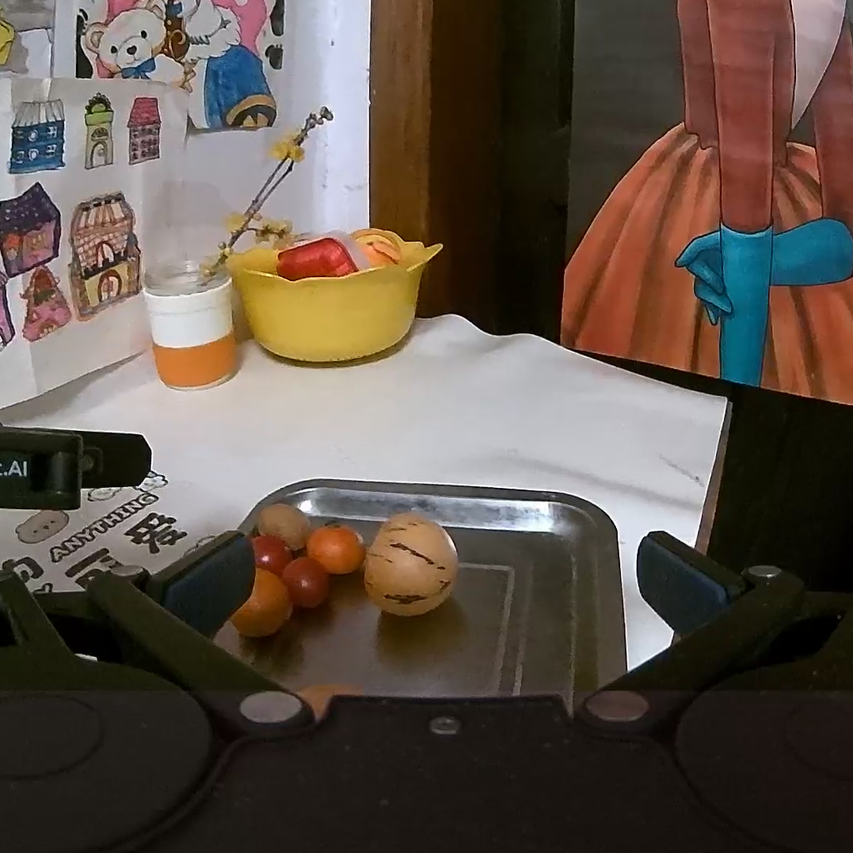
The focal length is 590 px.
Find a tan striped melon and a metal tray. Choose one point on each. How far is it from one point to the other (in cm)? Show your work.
Tan striped melon: at (409, 564), depth ≈ 24.7 cm
Metal tray: at (550, 504), depth ≈ 32.1 cm
Offset across the image ≈ 7.5 cm
Depth offset = 32.1 - 24.7 = 7.4 cm
Distance = √(offset across the image² + depth offset²) = √(7.5² + 7.4²) = 10.5 cm
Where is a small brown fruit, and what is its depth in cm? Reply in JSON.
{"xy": [282, 525], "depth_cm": 30.2}
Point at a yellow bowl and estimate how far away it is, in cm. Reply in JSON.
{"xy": [332, 310], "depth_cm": 50.5}
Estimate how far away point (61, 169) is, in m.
0.376
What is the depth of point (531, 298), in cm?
85.7
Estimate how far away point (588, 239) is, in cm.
78.5
